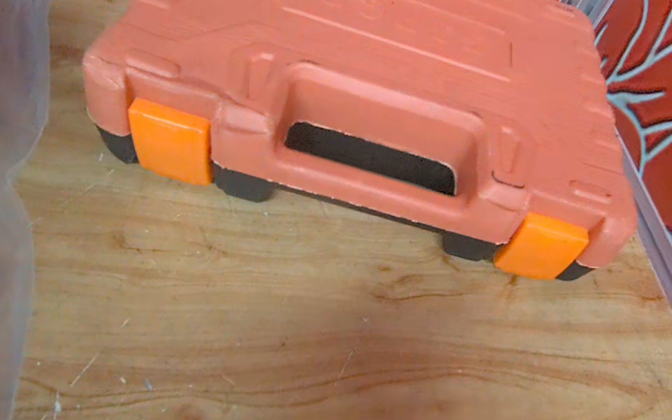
[INFO] z offset the spot at pixel (605, 43) from the spot at pixel (189, 360): 21.9 centimeters
[INFO] camera depth of the spot at pixel (82, 193): 24.2 centimeters
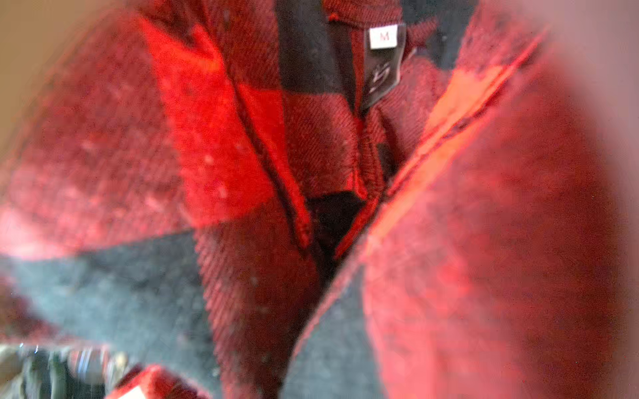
[INFO] z offset the spot at pixel (306, 305) from the spot at pixel (482, 39): 2.9 centimeters
[INFO] camera depth of the spot at pixel (310, 365): 6.3 centimeters
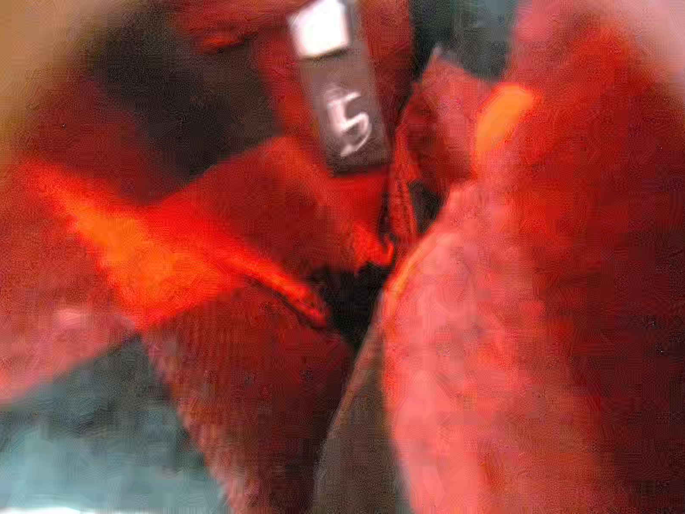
[INFO] camera depth of the spot at pixel (402, 485): 5.3 centimeters
